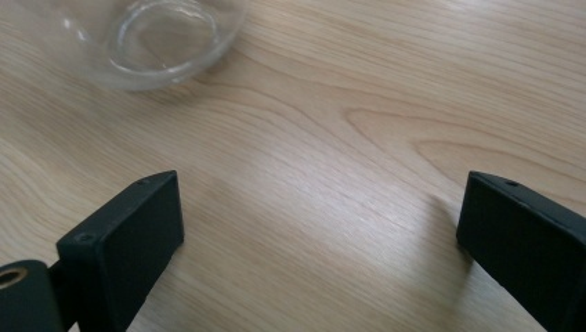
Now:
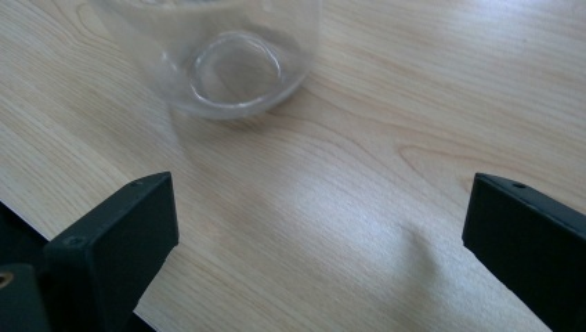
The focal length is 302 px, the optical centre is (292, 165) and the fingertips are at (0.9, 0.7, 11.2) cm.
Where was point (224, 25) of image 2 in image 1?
out of view
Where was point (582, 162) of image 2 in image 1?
[541, 116]
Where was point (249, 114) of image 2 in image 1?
[177, 81]
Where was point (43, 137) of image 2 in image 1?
out of view
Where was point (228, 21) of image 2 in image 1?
out of view
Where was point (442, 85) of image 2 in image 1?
[394, 41]
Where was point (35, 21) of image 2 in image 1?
out of view
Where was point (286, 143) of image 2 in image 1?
[220, 114]
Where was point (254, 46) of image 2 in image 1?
[186, 13]
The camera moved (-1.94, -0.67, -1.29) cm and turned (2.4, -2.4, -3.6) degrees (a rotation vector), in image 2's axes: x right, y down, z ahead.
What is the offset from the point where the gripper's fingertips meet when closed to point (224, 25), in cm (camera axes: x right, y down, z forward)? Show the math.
In image 1: out of view, so can't triangulate
Estimated depth ≈ 15.5 cm
Right of the camera = (x - centre x) · depth / focal length = (224 - 292) · 15.5 / 302 = -3.5 cm
Down from the camera = (y - centre y) · depth / focal length = (25 - 165) · 15.5 / 302 = -7.2 cm
From the fingertips = (right, down, depth) - fingertips = (-3.5, -7.2, 15.5) - (0.9, 0.7, 11.2) = (-4.4, -7.9, 4.3) cm
Between the fingers? no
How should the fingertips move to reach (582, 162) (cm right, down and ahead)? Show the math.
In image 1: (541, 116)
Lens distortion: small
Without the rotation = (541, 116) rotated by (-2.4, 2.4, 3.6) degrees = (564, 144)
Disparity in x = 564 - 582 = -18 px
Pixels from centre = 564 - 292 = 272 px
Depth = (focal length · move right - pixels from centre · move ahead) / disparity = (302 · (-1.94) - 272 · (-1.29)) / (-18) = (-585.88 - (-350.88)) / (-18) = -235 / (-18) = 13.1 cm
Right of the camera = (x - centre x) · depth / focal length = (582 - 292) · 13.1 / 302 = 12.6 cm
Down from the camera = (y - centre y) · depth / focal length = (162 - 165) · 13.1 / 302 = -0.1 cm
From the fingertips = (right, down, depth) - fingertips = (12.6, -0.1, 13.1) - (0.9, 0.7, 11.2) = (11.7, -0.8, 1.9) cm
Between the fingers? no
